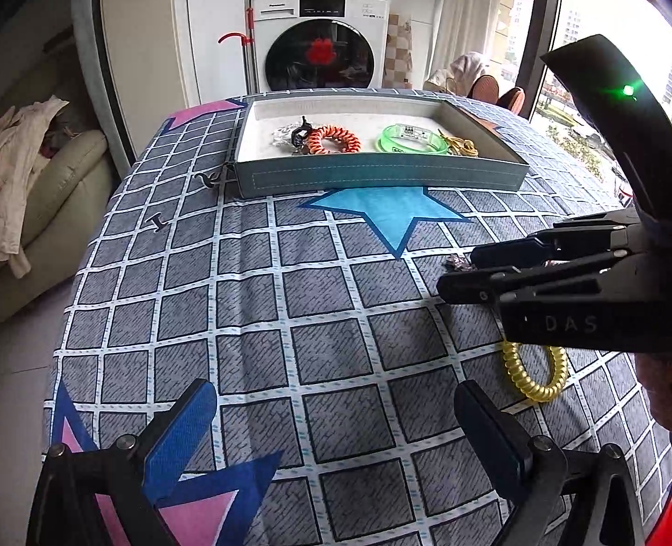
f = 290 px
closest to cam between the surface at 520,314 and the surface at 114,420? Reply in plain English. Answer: Of the two, the surface at 520,314 and the surface at 114,420, the one nearest the camera is the surface at 520,314.
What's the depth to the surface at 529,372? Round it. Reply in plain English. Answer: The surface at 529,372 is at a depth of 14 centimeters.
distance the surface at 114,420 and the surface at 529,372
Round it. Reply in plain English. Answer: A straight line from the surface at 114,420 to the surface at 529,372 would be 25 centimeters long.
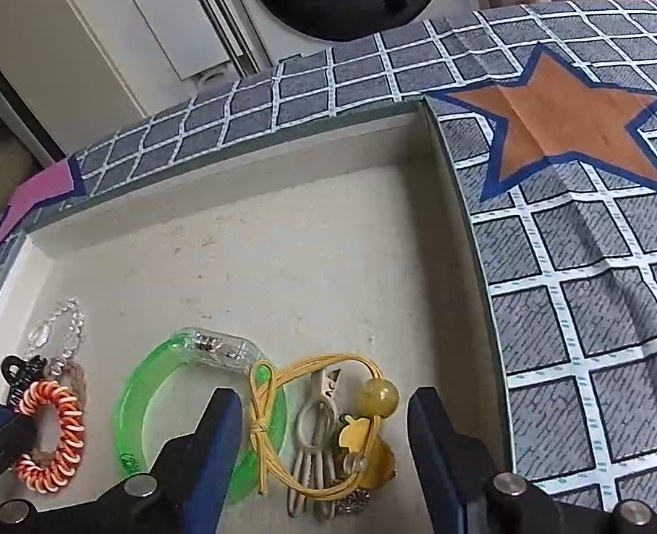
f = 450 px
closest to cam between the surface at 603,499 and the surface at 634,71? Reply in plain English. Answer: Of the two, the surface at 603,499 and the surface at 634,71, the one nearest the camera is the surface at 603,499.
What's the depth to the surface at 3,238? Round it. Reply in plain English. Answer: The surface at 3,238 is at a depth of 37 centimeters.
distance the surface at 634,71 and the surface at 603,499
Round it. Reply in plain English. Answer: A straight line from the surface at 634,71 to the surface at 603,499 would be 26 centimeters long.
